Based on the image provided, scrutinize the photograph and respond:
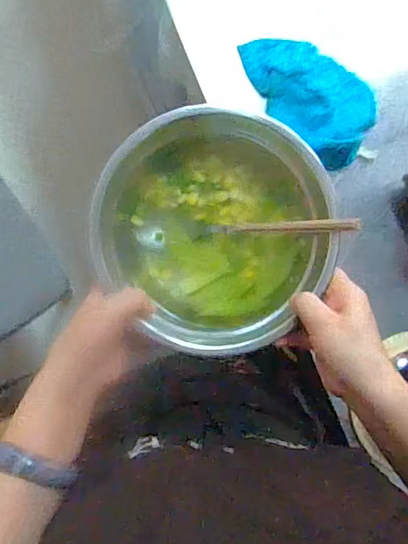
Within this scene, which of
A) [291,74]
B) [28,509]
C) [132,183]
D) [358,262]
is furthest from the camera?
[358,262]

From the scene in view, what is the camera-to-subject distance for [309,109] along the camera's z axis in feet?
1.76

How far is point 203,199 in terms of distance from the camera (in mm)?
461

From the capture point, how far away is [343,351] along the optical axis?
37.7 centimetres

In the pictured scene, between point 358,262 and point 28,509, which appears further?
point 358,262

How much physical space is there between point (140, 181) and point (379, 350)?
10.31 inches

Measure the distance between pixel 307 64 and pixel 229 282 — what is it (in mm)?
266

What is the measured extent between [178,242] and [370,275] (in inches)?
10.74

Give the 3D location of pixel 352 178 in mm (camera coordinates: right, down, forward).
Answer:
(177, -111, 575)

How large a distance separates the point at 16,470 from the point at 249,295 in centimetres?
24.5

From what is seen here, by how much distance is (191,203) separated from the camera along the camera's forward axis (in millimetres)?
460

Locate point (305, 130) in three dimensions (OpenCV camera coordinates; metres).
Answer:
(0.113, -0.157, 0.536)

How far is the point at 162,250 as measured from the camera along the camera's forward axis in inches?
18.21

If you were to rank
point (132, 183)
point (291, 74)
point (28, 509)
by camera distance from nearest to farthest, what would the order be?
point (28, 509) < point (132, 183) < point (291, 74)

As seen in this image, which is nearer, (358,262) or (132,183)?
(132,183)

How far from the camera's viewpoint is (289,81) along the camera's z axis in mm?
531

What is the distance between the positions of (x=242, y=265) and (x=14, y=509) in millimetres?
275

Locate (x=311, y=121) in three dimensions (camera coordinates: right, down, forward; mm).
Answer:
(119, -167, 536)

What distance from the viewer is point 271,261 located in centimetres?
45.7

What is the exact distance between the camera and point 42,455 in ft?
1.20

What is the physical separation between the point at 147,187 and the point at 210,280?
0.11 m

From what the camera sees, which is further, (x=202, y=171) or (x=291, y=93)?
(x=291, y=93)

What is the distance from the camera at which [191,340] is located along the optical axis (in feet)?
1.37
